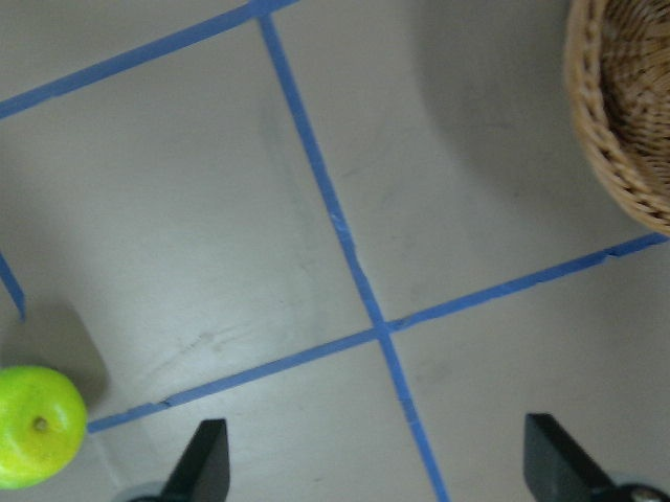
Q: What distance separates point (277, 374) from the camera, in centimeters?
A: 37.7 cm
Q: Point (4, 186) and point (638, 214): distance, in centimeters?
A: 40.8 cm
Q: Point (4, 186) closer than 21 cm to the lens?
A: No
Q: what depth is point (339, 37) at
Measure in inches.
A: 12.3 in
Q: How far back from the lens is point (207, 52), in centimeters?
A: 31.4 cm
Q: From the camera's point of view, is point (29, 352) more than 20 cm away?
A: Yes
